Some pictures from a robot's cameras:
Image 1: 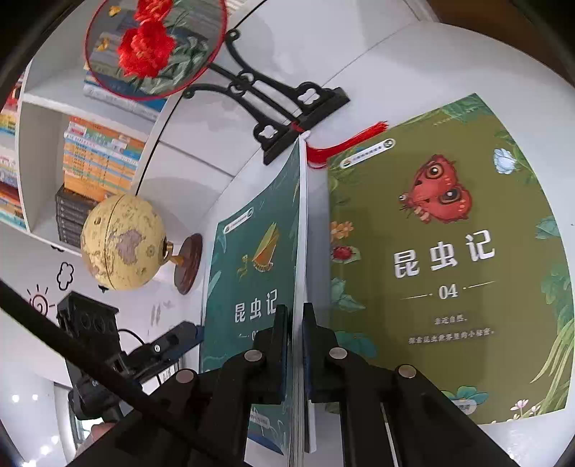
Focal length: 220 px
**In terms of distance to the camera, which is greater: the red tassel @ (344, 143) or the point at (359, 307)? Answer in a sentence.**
Ranking the red tassel @ (344, 143) and the point at (359, 307) by depth, the farther comes out as the red tassel @ (344, 143).

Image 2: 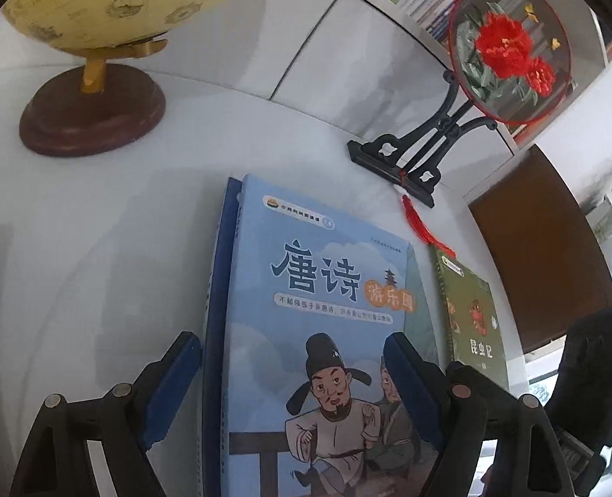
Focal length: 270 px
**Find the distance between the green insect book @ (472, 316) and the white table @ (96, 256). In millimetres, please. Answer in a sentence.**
A string stretched from the green insect book @ (472, 316) to the white table @ (96, 256) would measure 371 mm.

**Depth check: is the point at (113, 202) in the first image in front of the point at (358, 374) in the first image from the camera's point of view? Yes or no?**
no

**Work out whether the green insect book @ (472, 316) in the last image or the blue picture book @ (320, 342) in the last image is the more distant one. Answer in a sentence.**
Checking the green insect book @ (472, 316) in the last image against the blue picture book @ (320, 342) in the last image, the farther from the camera turns out to be the green insect book.

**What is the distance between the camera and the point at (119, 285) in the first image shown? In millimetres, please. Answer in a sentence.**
The point at (119, 285) in the first image shown appears at a camera distance of 310 mm.

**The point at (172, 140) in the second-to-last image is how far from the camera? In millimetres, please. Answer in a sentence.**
The distance between the camera and the point at (172, 140) in the second-to-last image comes out to 316 mm.

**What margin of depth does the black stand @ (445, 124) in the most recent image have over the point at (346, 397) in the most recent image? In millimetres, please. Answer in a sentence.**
Seen from the camera, the black stand @ (445, 124) in the most recent image lies further off than the point at (346, 397) in the most recent image by about 148 mm.

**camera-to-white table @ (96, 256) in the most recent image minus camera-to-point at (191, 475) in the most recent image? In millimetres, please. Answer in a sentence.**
Measured from the camera, the white table @ (96, 256) in the most recent image sits behind the point at (191, 475) in the most recent image by 30 mm.

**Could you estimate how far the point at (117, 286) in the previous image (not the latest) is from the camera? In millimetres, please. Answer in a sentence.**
The scene depth at the point at (117, 286) in the previous image (not the latest) is 310 mm.

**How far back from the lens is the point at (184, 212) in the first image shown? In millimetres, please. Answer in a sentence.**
From the lens, the point at (184, 212) in the first image shown is about 460 mm away.

